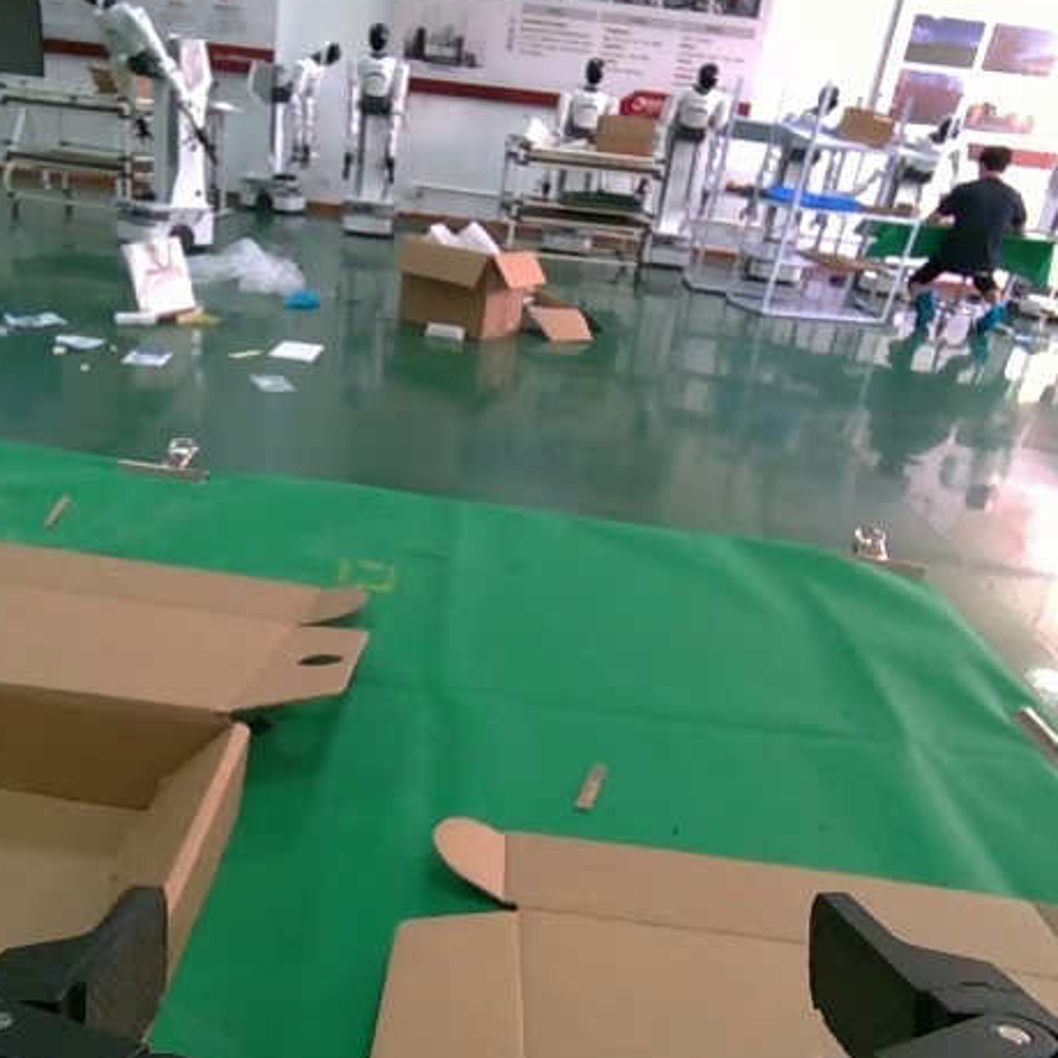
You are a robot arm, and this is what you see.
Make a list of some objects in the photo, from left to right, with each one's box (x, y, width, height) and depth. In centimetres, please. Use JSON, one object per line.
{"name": "clear plastic bag", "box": [187, 240, 120, 57], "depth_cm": 451.8}
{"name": "humanoid robot", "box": [242, 41, 99, 173], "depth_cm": 596.5}
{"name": "humanoid robot", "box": [343, 23, 67, 214], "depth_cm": 589.6}
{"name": "open cardboard box", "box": [396, 237, 150, 102], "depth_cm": 398.1}
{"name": "metal cart", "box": [500, 136, 166, 145], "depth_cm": 596.9}
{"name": "humanoid robot", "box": [556, 58, 64, 87], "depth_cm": 573.2}
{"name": "humanoid robot", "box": [657, 65, 74, 172], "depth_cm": 559.7}

